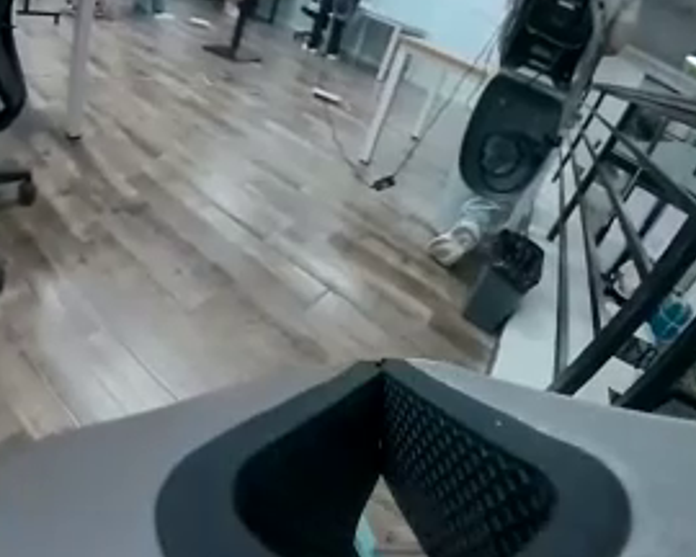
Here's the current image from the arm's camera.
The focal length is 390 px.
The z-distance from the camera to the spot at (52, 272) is 0.96 meters.
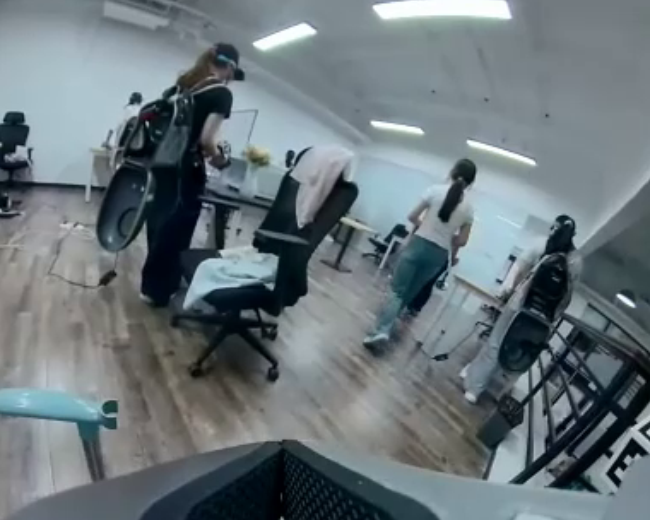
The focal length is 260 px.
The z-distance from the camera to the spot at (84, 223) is 2.06 meters.
